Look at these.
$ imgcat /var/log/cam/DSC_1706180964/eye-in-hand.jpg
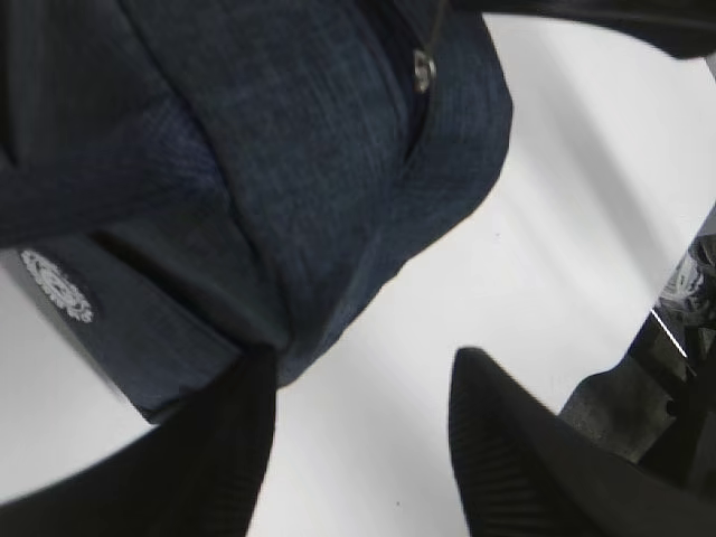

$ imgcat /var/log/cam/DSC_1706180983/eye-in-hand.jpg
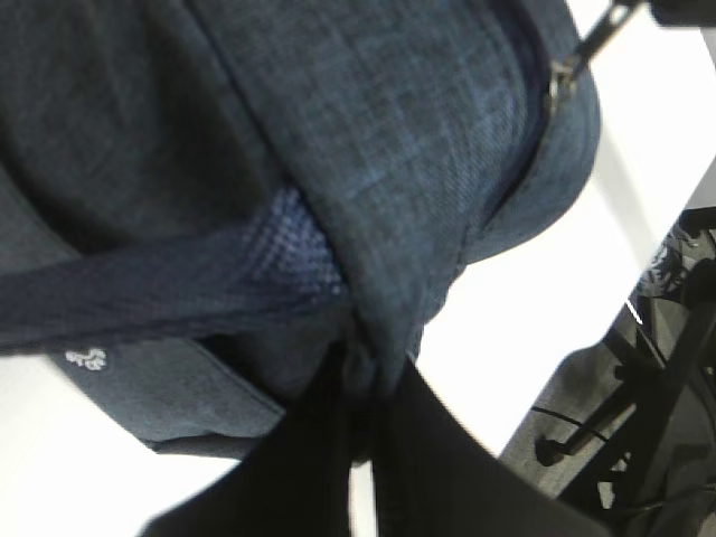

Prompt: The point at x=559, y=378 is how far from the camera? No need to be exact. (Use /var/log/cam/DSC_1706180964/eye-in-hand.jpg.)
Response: 17 in.

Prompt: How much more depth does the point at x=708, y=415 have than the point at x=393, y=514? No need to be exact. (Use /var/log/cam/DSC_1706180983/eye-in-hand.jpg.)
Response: Depth difference is 17 in.

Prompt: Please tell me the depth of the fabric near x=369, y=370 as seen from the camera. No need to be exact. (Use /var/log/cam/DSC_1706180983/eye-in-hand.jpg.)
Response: Roughly 4 in.

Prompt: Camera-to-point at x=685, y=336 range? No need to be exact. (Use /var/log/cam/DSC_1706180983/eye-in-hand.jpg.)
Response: Somewhere near 20 in.

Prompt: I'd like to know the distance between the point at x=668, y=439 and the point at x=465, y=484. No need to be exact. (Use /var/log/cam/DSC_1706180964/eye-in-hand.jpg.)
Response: Estimated: 20 in.

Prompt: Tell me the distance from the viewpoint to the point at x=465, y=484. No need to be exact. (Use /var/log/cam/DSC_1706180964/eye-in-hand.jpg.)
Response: Maybe 4 in.

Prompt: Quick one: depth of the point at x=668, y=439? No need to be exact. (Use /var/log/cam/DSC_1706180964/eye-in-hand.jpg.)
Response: I'd estimate 20 in.

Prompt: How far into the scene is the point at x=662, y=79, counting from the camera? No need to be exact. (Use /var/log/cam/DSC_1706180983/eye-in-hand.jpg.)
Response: 21 in.

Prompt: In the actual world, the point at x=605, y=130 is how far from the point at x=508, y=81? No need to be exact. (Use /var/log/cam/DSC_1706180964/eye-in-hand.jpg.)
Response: About 5 in, straight-line.

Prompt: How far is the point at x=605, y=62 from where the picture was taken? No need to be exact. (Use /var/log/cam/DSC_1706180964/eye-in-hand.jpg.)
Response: About 20 in from the camera.

